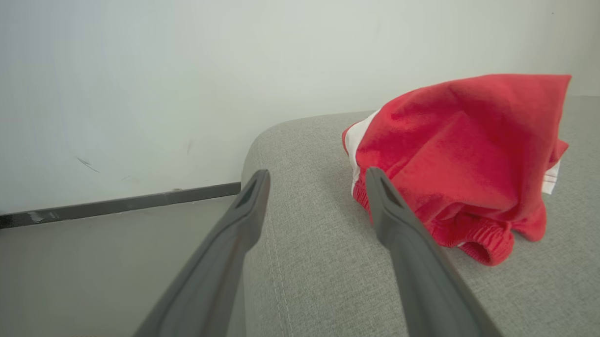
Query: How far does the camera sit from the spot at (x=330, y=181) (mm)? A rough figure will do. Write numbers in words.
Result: two hundred eighty-eight millimetres
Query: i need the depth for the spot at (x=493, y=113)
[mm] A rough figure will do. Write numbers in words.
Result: one hundred forty-three millimetres
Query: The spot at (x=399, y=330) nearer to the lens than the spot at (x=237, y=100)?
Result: yep
